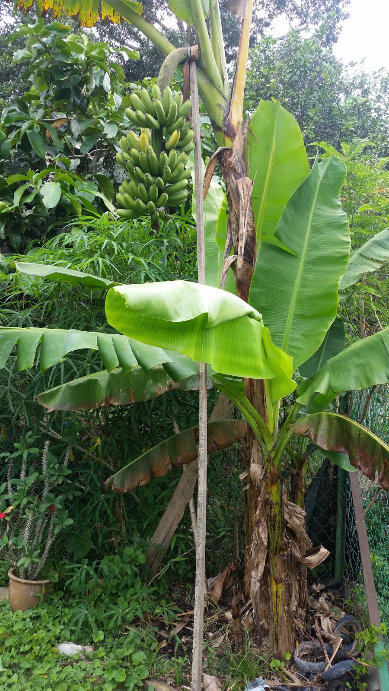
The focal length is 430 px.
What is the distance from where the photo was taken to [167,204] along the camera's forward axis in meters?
2.26

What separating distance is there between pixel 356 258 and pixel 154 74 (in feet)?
35.3

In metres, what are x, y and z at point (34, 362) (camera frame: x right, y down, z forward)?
(-1.08, 0.12, 2.91)

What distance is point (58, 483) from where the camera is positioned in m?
2.58

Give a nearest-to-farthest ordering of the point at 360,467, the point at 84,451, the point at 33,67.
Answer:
the point at 360,467 < the point at 84,451 < the point at 33,67

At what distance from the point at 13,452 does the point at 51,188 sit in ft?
6.92

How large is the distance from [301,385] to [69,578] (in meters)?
1.97

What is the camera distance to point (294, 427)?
6.75ft

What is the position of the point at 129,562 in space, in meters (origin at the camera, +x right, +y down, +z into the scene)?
(-0.40, 1.34, 2.64)

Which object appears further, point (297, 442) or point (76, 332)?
point (297, 442)

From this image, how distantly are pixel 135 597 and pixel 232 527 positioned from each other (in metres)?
0.83

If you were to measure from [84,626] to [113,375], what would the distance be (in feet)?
4.81

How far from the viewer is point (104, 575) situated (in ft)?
8.69

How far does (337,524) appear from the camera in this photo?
274 cm

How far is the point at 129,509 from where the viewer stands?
3035 millimetres

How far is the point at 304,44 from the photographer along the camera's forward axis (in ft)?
28.9

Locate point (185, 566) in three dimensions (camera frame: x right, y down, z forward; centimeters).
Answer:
(-6, 146, 284)

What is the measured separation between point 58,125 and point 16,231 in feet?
4.04

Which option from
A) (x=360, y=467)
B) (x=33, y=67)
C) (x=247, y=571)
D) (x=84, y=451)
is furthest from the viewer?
(x=33, y=67)

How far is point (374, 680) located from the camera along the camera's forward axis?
6.41ft

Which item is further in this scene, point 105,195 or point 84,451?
point 105,195

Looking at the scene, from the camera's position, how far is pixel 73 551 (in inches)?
107
